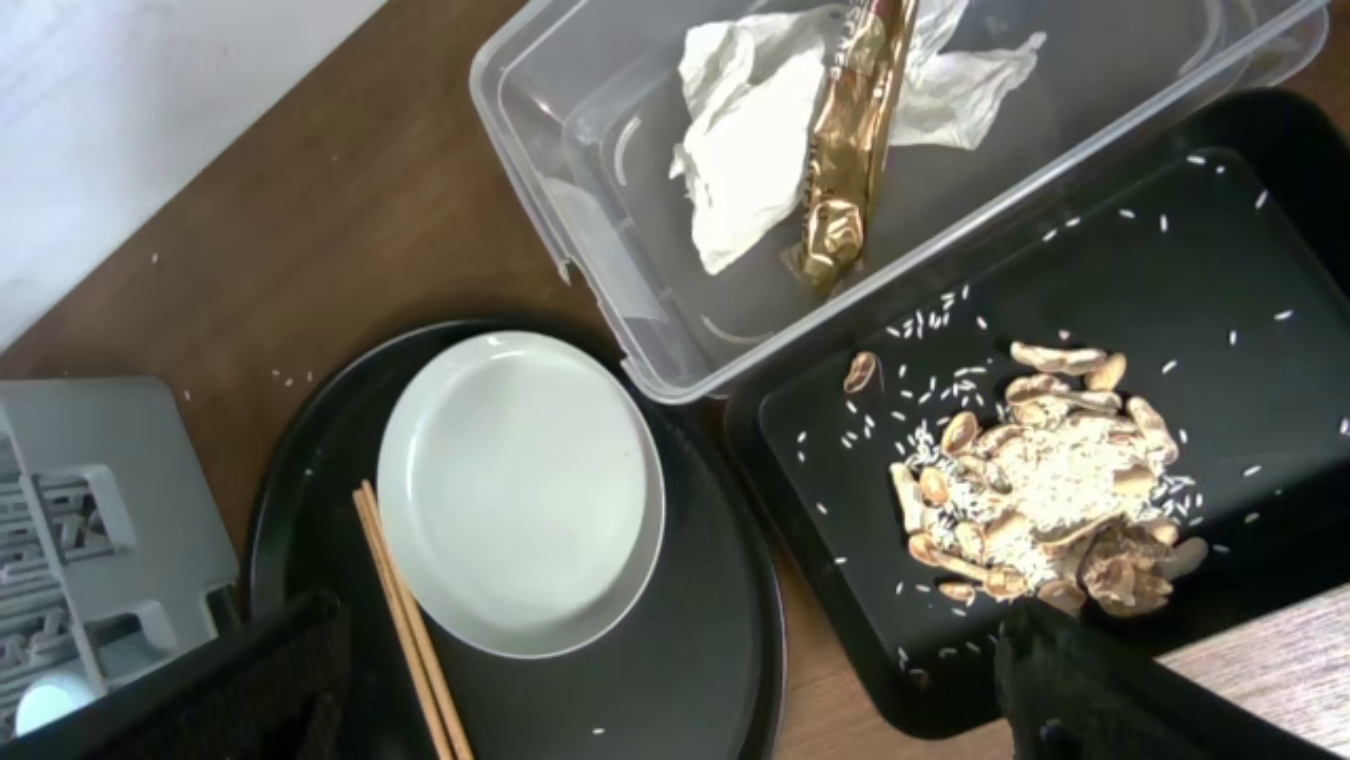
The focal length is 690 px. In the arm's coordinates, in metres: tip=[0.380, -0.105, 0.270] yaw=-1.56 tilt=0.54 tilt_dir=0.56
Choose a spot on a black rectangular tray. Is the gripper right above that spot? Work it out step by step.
Black rectangular tray: at (1247, 275)
Spot straight below the gripper: (830, 460)
Error right in the picture ≈ 0.183 m
Error up in the picture ≈ 0.088 m
Picture right, in the arm's axes = (cos(yaw), sin(yaw)) = (cos(-1.56), sin(-1.56)) = (0.011, -1.000)
Picture up, in the arm's axes = (-sin(yaw), cos(yaw)) = (1.000, 0.011)
Move = error right × picture right + error up × picture up = 0.183 × (0.011, -1.000) + 0.088 × (1.000, 0.011) = (0.090, -0.182) m
New position = tip + move = (0.380, -0.105) + (0.090, -0.182) = (0.470, -0.287) m
Length of the move = √(0.090² + (-0.182)²) = 0.203 m
Lined up (within 0.02 m)? 0.203 ≥ 0.02, so no
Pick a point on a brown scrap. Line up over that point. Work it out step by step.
Brown scrap: at (857, 127)
Spot straight below the gripper: (830, 460)
Error right in the picture ≈ 0.017 m
Error up in the picture ≈ 0.161 m
Picture right, in the arm's axes = (cos(yaw), sin(yaw)) = (cos(-1.56), sin(-1.56)) = (0.011, -1.000)
Picture up, in the arm's axes = (-sin(yaw), cos(yaw)) = (1.000, 0.011)
Move = error right × picture right + error up × picture up = 0.017 × (0.011, -1.000) + 0.161 × (1.000, 0.011) = (0.161, -0.015) m
New position = tip + move = (0.380, -0.105) + (0.161, -0.015) = (0.541, -0.120) m
Length of the move = √(0.161² + (-0.015)²) = 0.162 m
Lined up already (within 0.02 m)? 0.162 ≥ 0.02, so no
